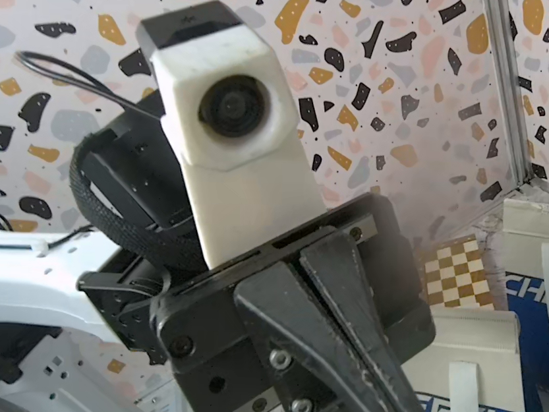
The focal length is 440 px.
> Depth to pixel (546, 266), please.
About 16 inches.
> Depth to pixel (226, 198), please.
About 6 inches.
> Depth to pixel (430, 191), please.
About 35 inches.
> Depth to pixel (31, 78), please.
About 28 inches.
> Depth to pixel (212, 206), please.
About 6 inches.
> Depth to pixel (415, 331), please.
About 7 inches.
